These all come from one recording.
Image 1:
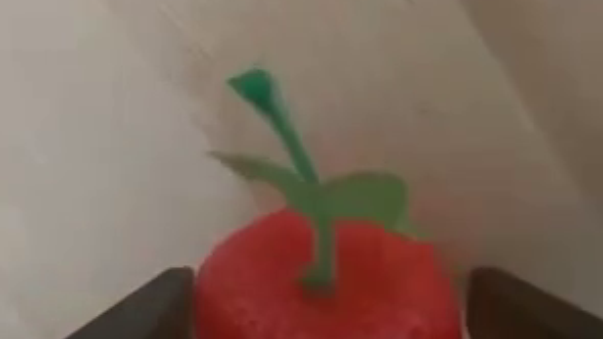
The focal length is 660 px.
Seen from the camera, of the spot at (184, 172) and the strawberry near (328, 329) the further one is the spot at (184, 172).
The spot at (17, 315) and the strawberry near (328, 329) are 0.095 m apart.
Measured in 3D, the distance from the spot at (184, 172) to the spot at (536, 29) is 0.066 m.
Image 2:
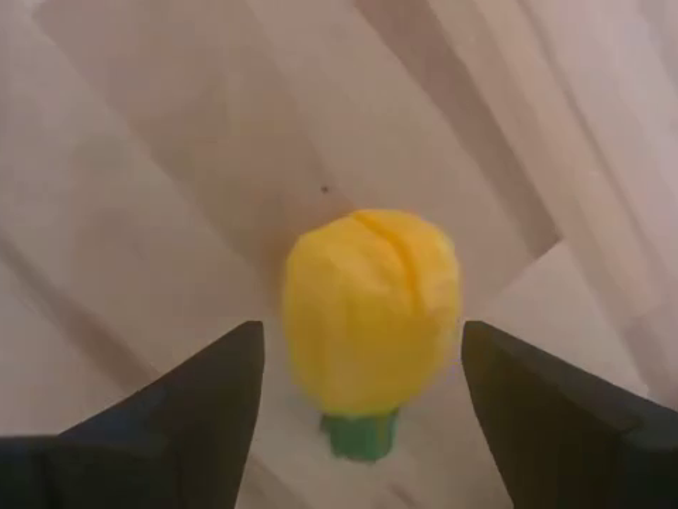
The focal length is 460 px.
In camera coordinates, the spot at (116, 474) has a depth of 0.044 m.
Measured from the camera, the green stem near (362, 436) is 0.142 m away.
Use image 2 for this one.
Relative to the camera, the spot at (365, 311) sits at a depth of 0.117 m.
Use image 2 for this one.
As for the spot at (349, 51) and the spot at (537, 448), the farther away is the spot at (349, 51).
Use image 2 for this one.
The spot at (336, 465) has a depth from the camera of 0.176 m.
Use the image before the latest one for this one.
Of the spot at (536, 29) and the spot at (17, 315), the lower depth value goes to the spot at (536, 29).
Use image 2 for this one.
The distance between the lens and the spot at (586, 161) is 0.175 m.
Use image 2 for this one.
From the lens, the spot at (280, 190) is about 0.148 m away.
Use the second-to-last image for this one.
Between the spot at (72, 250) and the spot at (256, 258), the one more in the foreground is the spot at (256, 258).
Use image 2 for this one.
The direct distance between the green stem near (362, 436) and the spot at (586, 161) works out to 0.130 m.
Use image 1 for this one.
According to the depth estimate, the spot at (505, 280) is 0.101 m from the camera.
